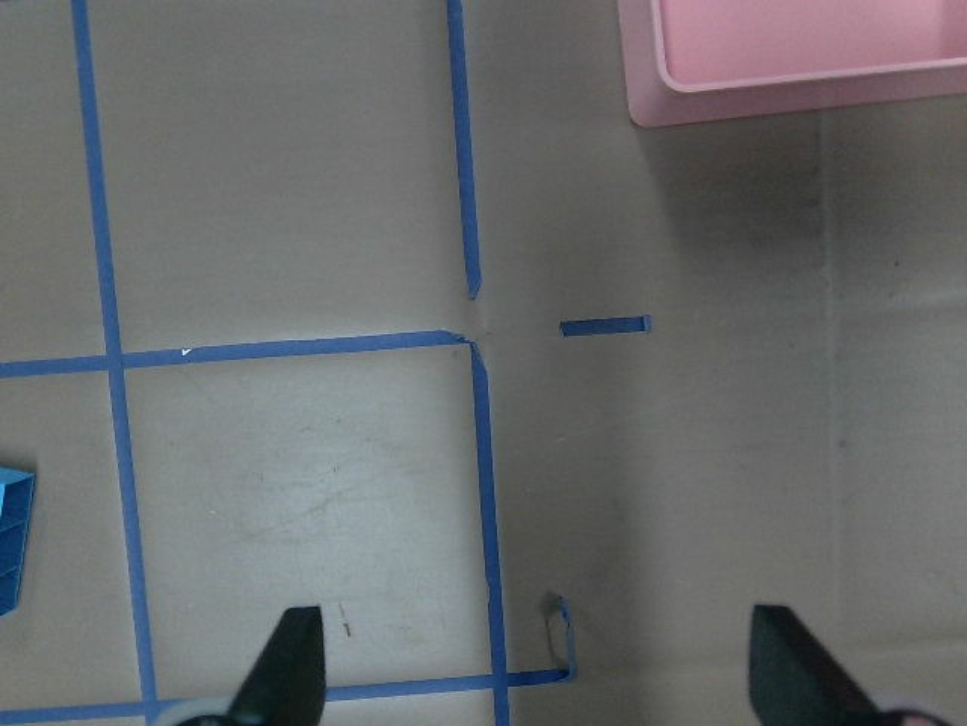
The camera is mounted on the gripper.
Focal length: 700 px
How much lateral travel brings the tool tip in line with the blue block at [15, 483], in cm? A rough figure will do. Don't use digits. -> Left: thirty-two centimetres
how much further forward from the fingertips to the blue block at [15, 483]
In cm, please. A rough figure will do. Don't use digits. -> Twenty-eight centimetres
